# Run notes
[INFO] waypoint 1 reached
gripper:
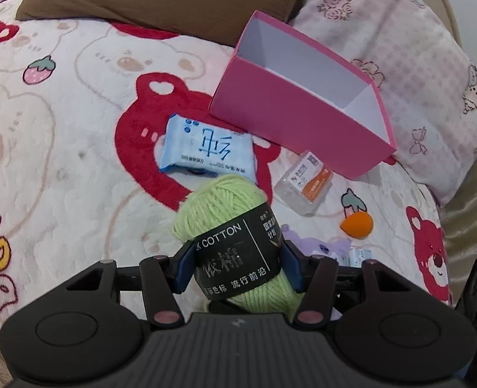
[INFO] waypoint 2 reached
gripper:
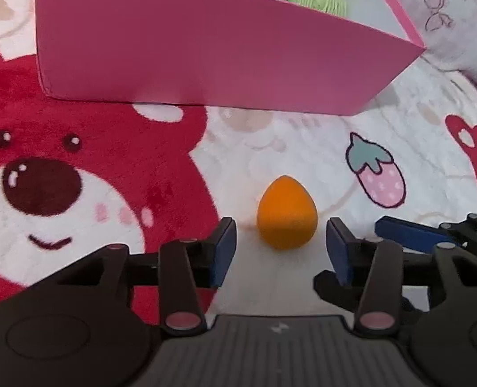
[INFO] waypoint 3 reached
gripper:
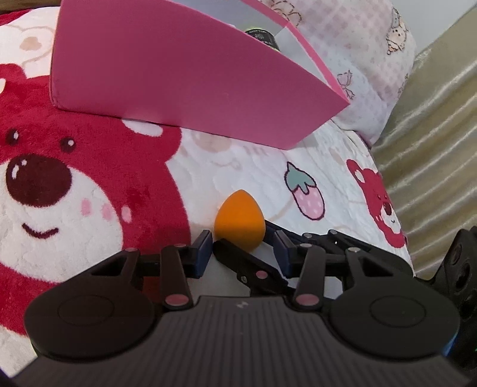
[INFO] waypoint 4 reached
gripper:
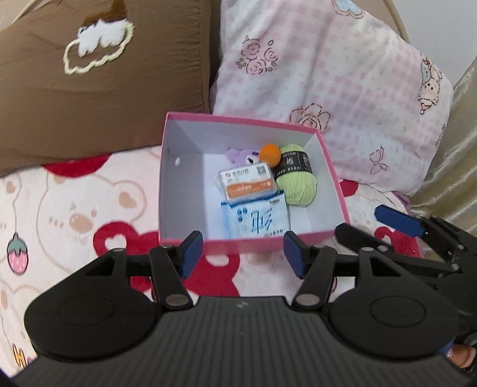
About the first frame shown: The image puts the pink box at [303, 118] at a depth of 318 mm.
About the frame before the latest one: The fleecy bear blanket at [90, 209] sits 119 mm from the camera.
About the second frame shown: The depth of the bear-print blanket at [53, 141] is 190 mm.
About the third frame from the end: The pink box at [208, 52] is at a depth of 193 mm.
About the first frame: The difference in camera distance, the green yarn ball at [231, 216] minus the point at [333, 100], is -348 mm.
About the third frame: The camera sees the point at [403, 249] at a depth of 393 mm.
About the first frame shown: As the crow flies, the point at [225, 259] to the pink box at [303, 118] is 248 mm.
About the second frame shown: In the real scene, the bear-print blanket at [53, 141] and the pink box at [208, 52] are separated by 117 mm, point to point.
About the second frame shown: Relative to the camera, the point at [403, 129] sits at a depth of 333 mm.
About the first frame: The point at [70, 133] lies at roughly 241 mm from the camera.
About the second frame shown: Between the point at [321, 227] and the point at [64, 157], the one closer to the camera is the point at [64, 157].
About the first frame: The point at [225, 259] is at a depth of 139 mm.
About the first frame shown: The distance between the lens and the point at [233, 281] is 138 mm.
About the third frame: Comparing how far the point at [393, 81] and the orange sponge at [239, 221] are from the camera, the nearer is the orange sponge at [239, 221].
